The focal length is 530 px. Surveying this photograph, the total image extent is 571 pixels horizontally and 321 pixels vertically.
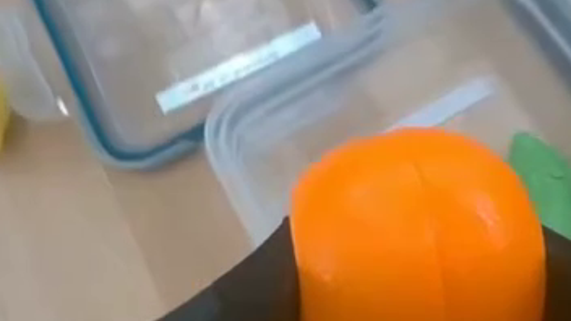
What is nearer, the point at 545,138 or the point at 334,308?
the point at 334,308

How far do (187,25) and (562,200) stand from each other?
218mm

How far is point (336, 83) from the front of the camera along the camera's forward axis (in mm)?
290

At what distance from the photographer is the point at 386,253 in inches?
3.13

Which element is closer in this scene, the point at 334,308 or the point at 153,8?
the point at 334,308

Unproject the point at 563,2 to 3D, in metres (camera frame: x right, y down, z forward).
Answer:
(0.122, -0.070, 0.215)

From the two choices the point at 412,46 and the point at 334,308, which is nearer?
the point at 334,308

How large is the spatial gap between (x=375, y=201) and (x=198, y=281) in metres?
0.199

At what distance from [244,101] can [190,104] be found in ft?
0.249

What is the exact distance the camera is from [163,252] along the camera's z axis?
0.903 feet

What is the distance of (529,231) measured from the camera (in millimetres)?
83

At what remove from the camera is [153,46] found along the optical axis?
0.305 metres

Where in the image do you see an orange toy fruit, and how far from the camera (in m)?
(419,266), 0.078 m

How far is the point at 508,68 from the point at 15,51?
27.3 cm

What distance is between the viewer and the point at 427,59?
0.287 metres

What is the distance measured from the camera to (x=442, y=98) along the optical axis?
0.279m

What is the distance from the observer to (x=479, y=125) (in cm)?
27.1

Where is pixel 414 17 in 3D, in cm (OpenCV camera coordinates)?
(5.7, -6.4, 22.8)
